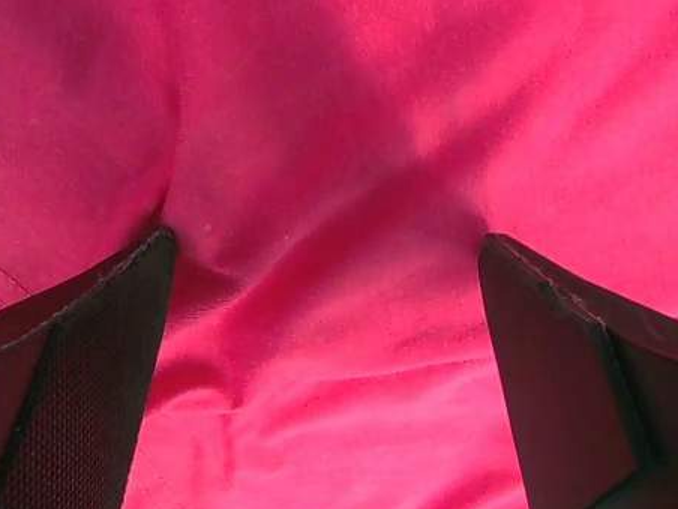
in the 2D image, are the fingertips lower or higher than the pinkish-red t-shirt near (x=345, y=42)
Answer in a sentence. The fingertips are lower in the 2D image.
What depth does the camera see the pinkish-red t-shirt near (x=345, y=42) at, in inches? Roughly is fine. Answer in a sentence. Measured from the camera, the pinkish-red t-shirt near (x=345, y=42) is 5 inches away.
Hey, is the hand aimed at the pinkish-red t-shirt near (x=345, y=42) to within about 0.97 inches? Nope
